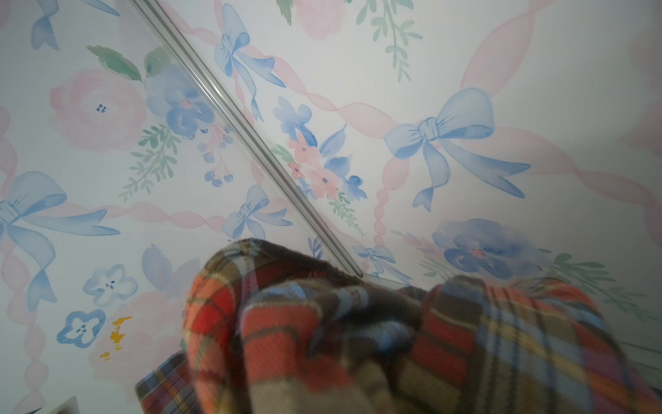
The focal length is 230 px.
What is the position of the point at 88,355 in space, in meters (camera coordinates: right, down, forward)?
(-0.402, 0.248, 0.411)

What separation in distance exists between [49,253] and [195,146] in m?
0.302

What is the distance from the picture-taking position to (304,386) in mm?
62

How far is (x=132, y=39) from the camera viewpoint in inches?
18.79

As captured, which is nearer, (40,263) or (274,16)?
(274,16)

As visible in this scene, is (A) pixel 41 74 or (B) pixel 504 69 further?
(A) pixel 41 74

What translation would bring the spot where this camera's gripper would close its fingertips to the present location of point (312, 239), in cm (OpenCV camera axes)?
(-0.5, 4.1, 60.7)

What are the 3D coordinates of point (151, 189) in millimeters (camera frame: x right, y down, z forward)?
(-336, -33, 479)

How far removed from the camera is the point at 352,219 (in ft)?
1.919

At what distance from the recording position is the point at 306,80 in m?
0.386

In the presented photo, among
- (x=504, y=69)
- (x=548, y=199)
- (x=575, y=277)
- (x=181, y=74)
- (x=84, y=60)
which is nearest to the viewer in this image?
(x=504, y=69)

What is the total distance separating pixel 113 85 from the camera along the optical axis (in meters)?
0.454

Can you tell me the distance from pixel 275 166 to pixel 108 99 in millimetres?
350

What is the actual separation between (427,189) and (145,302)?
1.853 ft

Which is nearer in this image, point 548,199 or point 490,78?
point 490,78

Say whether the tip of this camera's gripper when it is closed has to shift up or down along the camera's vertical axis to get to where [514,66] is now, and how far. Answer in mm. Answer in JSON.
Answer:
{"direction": "up", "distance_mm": 176}

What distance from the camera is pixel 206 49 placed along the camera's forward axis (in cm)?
48.8

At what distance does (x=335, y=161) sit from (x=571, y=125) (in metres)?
0.327

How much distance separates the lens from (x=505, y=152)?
274 mm

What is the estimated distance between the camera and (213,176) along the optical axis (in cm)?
55.1

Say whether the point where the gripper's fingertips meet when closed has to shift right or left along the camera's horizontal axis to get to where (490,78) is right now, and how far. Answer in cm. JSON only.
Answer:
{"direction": "right", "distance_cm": 18.2}

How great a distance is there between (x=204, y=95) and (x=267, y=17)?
0.272 metres

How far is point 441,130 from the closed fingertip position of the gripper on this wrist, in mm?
304

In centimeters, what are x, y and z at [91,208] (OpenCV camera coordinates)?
(-40.6, 0.3, 42.2)

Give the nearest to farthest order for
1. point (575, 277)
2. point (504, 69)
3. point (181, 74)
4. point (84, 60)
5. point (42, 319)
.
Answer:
1. point (504, 69)
2. point (575, 277)
3. point (42, 319)
4. point (84, 60)
5. point (181, 74)

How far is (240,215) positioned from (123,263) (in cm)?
23.9

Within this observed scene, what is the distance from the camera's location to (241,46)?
0.425 m
